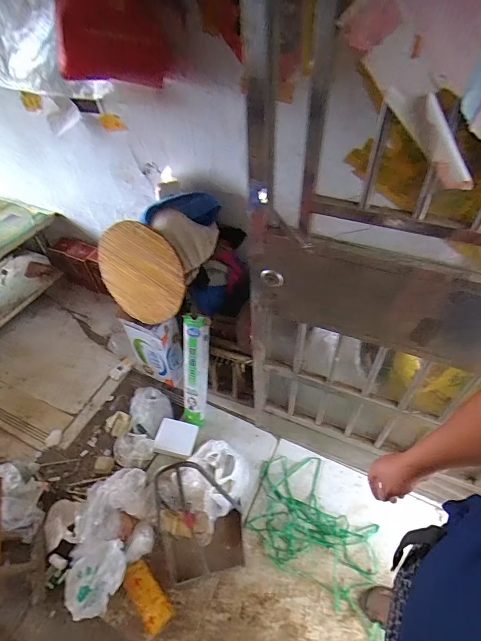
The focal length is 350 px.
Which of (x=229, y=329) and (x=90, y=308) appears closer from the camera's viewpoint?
(x=229, y=329)

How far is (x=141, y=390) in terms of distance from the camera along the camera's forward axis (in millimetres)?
1727

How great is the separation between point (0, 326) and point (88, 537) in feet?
4.996

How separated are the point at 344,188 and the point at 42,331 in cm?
210.2

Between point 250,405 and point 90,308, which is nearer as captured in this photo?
point 250,405

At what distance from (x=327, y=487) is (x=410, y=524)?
0.311 meters

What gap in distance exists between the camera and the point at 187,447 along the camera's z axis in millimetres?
1521

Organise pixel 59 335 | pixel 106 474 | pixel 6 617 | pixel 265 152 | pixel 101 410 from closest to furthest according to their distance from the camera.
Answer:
pixel 265 152 → pixel 6 617 → pixel 106 474 → pixel 101 410 → pixel 59 335

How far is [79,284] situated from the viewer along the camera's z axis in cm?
244.9

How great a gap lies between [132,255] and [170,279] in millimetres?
205

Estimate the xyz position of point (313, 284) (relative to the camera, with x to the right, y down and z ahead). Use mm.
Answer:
(171, -84, 836)

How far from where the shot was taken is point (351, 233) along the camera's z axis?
712mm

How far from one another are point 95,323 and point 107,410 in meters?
0.672

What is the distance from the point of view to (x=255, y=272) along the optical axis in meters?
0.912

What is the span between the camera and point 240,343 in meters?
1.516

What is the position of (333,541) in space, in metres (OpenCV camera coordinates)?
(0.341, 0.808, 1.295)

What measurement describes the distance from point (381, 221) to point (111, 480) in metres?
1.320

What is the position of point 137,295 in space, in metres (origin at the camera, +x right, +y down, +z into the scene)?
(-0.452, -0.111, 1.555)

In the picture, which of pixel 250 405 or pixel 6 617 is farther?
pixel 250 405

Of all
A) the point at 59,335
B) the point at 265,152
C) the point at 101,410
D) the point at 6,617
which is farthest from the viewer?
the point at 59,335

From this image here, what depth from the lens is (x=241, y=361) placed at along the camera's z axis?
1435 mm

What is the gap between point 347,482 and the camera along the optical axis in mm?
1432

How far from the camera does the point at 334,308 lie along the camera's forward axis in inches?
33.63
